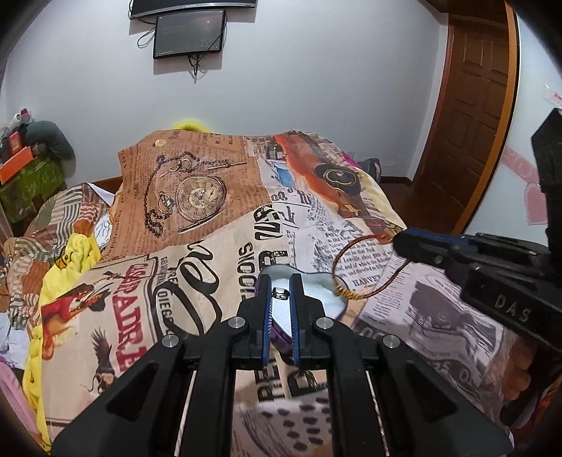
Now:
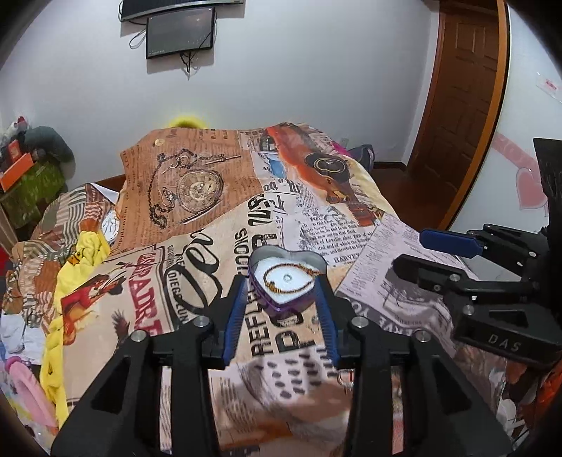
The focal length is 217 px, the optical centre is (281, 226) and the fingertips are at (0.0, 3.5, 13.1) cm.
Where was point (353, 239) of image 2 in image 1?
[373, 259]
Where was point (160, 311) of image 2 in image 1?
[147, 337]
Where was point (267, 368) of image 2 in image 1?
[277, 415]
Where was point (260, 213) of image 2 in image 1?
[268, 226]
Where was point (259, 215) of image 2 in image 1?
[267, 228]
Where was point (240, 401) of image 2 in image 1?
[244, 453]
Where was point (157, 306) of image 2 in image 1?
[143, 330]
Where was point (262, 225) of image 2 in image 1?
[270, 240]
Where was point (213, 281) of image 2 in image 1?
[210, 303]
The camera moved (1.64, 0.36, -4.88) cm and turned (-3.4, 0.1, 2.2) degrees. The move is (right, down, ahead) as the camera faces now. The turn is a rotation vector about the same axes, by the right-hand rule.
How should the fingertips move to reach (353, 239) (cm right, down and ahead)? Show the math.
Match in image 1: (373, 259)
Lens distortion: too large to triangulate
Depth ≈ 35.8 cm
Right of the camera ≈ 12.5 cm
Down from the camera ≈ 2.3 cm
Offset = (right, down, depth) - fingertips = (12.5, 2.3, 35.8) - (0.0, 3.5, 13.1) = (12.5, -1.2, 22.7) cm
Between the fingers? no
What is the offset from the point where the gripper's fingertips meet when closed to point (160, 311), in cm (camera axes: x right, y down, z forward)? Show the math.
Match in image 1: (147, 337)
Lens distortion: too large to triangulate
Depth ≈ 23.0 cm
Right of the camera ≈ -15.5 cm
Down from the camera ≈ 11.0 cm
Offset = (right, down, depth) - fingertips = (-15.5, 11.0, 23.0) - (0.0, 3.5, 13.1) = (-15.5, 7.5, 9.9) cm
Between the fingers? no
